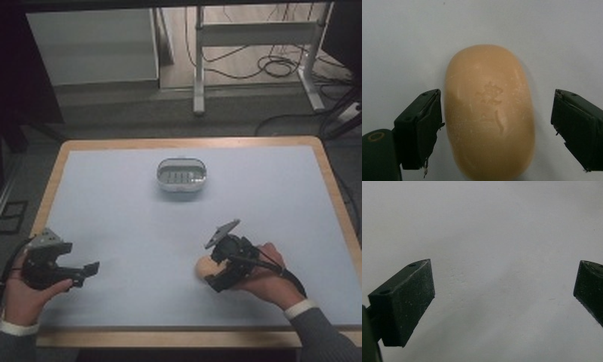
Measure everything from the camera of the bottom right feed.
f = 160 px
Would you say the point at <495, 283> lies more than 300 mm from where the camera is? no
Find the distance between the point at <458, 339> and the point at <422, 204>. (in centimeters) 16.1 cm
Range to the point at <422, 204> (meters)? 0.201 m
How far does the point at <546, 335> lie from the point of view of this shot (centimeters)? 14.2 cm
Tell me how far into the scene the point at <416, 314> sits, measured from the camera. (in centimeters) 8.5 cm
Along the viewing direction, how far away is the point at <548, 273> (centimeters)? 17.2 cm
